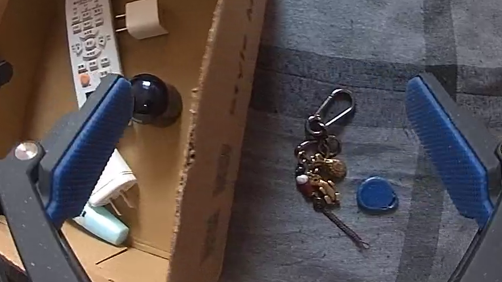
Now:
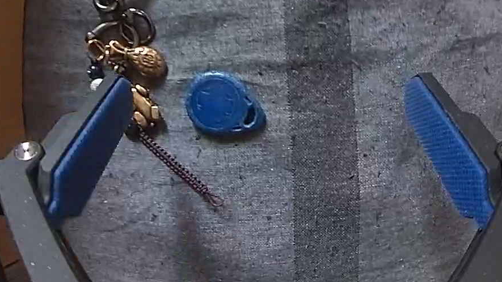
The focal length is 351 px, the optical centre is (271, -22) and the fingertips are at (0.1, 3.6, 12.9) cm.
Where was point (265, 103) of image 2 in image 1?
[400, 195]
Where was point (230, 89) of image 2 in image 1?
[384, 187]
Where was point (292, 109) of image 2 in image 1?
[413, 199]
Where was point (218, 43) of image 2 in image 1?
[380, 161]
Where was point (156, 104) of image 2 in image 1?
[337, 191]
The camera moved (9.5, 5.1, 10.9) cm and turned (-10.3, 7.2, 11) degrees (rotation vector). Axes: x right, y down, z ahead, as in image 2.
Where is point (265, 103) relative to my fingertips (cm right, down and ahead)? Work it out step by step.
Same point in image 1: (400, 195)
Lens distortion: too large to triangulate
Estimated depth ≈ 13.9 cm
Right of the camera ≈ -0.2 cm
Down from the camera ≈ 5.2 cm
From the fingertips = (right, down, depth) - fingertips = (-0.2, 5.2, 13.9) - (0.1, 3.6, 12.9) = (-0.3, 1.6, 1.0) cm
Between the fingers? maybe
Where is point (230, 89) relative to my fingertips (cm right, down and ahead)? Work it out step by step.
Same point in image 1: (384, 187)
Lens distortion: too large to triangulate
Estimated depth ≈ 13.8 cm
Right of the camera ≈ -1.7 cm
Down from the camera ≈ 4.6 cm
From the fingertips = (right, down, depth) - fingertips = (-1.7, 4.6, 13.8) - (0.1, 3.6, 12.9) = (-1.8, 1.0, 0.9) cm
Between the fingers? maybe
